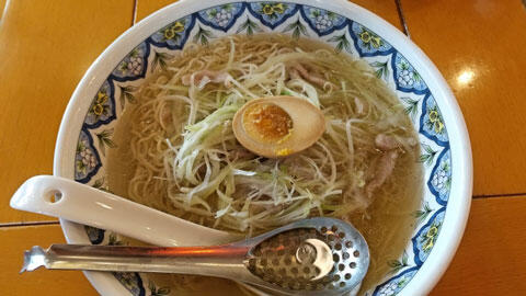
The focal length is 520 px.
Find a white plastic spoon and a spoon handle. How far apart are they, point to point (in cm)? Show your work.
White plastic spoon: at (111, 213), depth ≈ 26.4 cm
Spoon handle: at (141, 260), depth ≈ 25.2 cm
Difference in the image plane ≈ 2.8 cm
Depth difference = 26.4 - 25.2 = 1.2 cm
Straight-line distance = √(difference in the image plane² + depth difference²) = √(2.8² + 1.2²) = 3.0 cm
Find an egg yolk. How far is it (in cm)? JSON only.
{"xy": [267, 123], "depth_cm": 31.0}
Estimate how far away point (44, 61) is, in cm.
37.0
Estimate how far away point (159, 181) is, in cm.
32.0
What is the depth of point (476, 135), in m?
0.34
